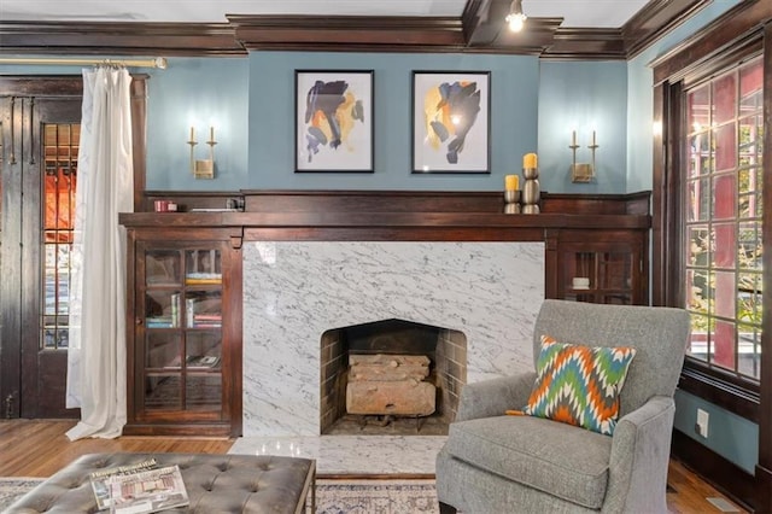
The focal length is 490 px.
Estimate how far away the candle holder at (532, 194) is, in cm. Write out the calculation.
Edges: (531, 168), (531, 214)
True size ≈ 30.1 cm
Apparent size = 214 − 168 = 46 px
Depth = focal length × true size ÷ apparent size = 490 × 30.1 ÷ 46 = 320.6 cm
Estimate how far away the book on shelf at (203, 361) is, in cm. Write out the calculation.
Edges: (187, 361), (219, 361)
True size ≈ 21.3 cm
Apparent size = 219 − 187 = 32 px
Depth = focal length × true size ÷ apparent size = 490 × 21.3 ÷ 32 = 326.2 cm
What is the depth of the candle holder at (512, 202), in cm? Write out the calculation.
Edges: (512, 190), (512, 214)
True size ≈ 16.1 cm
Apparent size = 214 − 190 = 24 px
Depth = focal length × true size ÷ apparent size = 490 × 16.1 ÷ 24 = 328.7 cm
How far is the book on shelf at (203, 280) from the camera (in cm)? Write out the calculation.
Edges: (185, 279), (222, 279)
True size ≈ 24.3 cm
Apparent size = 222 − 185 = 37 px
Depth = focal length × true size ÷ apparent size = 490 × 24.3 ÷ 37 = 321.8 cm
